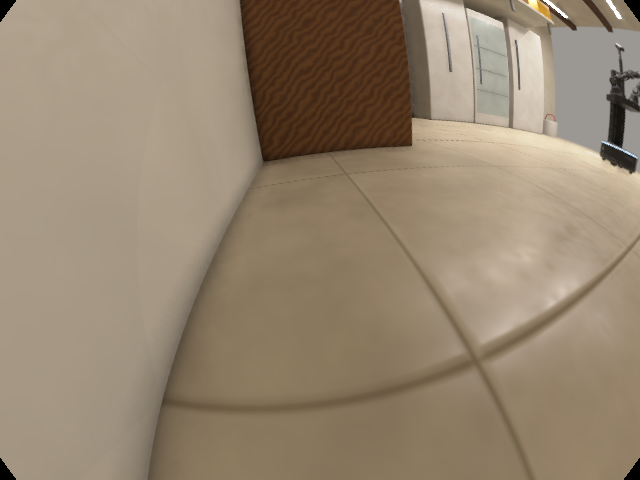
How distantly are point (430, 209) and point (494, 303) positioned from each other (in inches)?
8.25

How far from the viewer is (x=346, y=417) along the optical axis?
11.9 centimetres

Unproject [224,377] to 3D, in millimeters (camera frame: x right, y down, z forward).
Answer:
(-75, 107, 150)

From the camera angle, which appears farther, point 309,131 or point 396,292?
point 309,131

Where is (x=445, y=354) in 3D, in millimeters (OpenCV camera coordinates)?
(96, 88, 146)

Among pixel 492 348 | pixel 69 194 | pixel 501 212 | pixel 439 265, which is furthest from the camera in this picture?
pixel 501 212

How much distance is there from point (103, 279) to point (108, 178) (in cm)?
7.2

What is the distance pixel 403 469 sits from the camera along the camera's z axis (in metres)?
0.082

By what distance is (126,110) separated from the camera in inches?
4.97

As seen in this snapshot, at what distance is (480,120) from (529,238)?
3738 millimetres

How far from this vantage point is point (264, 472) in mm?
88

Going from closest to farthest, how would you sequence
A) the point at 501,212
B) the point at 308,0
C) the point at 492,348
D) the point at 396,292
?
the point at 492,348 < the point at 396,292 < the point at 501,212 < the point at 308,0

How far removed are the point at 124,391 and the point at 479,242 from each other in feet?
1.285

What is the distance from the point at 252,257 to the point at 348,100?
71.6 centimetres

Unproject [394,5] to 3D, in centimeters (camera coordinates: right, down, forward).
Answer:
(28.2, -88.9, 52.9)

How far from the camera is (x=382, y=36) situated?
1.987ft

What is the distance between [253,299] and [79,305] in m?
0.164

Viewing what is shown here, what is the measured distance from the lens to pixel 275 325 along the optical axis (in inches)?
7.64

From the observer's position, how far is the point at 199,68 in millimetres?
267

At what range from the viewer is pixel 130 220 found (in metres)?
0.141

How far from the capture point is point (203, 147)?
0.298m

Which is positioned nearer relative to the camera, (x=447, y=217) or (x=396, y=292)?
(x=396, y=292)

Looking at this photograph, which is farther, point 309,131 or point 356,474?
point 309,131
